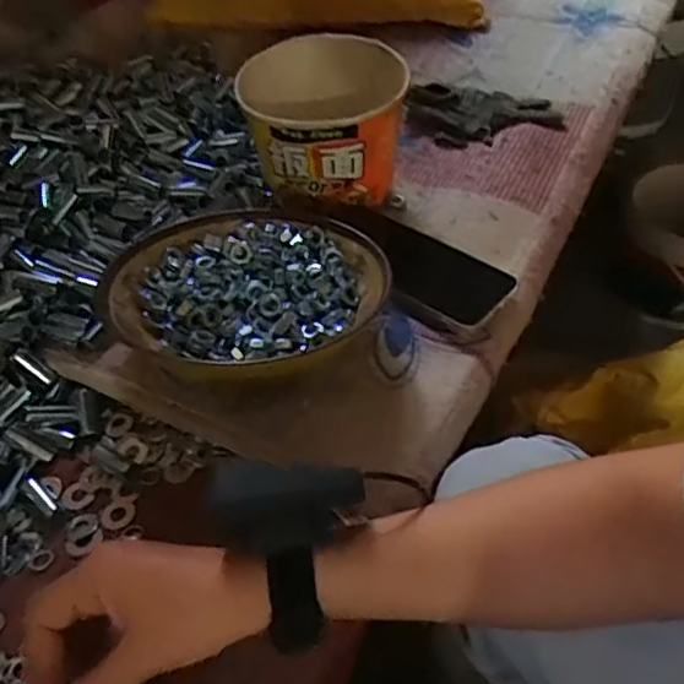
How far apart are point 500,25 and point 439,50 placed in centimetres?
10.4

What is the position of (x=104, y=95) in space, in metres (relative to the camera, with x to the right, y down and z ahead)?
(-0.234, -0.244, 0.702)

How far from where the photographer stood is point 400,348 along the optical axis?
0.514m

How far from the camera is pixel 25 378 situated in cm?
49.8

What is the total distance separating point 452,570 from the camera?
329 mm

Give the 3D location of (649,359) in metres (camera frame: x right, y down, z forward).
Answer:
(0.334, 0.019, 0.771)

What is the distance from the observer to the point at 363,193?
60.4 centimetres

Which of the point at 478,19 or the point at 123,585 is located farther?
the point at 478,19

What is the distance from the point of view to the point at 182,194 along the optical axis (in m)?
0.634

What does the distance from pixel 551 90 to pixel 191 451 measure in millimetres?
550

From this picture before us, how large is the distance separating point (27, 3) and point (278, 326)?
557 millimetres

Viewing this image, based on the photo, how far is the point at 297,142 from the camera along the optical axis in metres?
0.561

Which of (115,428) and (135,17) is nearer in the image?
(115,428)

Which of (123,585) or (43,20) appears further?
(43,20)

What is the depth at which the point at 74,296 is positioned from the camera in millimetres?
525

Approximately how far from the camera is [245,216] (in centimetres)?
55.2

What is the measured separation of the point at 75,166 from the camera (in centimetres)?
60.9

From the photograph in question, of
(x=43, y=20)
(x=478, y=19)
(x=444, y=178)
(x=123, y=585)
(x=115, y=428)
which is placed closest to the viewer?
(x=123, y=585)

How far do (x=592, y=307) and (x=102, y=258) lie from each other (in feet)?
2.868

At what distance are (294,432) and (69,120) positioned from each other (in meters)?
0.397

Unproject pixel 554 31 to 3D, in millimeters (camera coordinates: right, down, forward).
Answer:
(259, -379, 865)

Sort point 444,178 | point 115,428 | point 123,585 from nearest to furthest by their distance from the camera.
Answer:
point 123,585, point 115,428, point 444,178

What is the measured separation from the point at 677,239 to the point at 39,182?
0.859m
